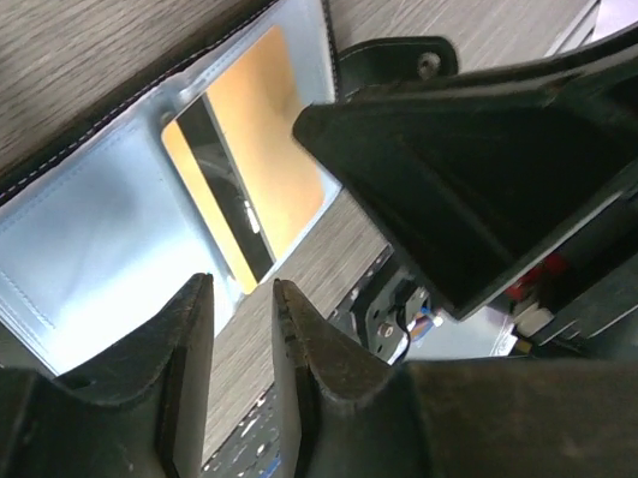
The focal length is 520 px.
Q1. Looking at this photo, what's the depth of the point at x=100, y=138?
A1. Around 5.0 in

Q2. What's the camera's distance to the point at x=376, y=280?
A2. Around 12.7 in

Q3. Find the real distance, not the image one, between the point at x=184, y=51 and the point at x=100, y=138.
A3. Around 1.5 in

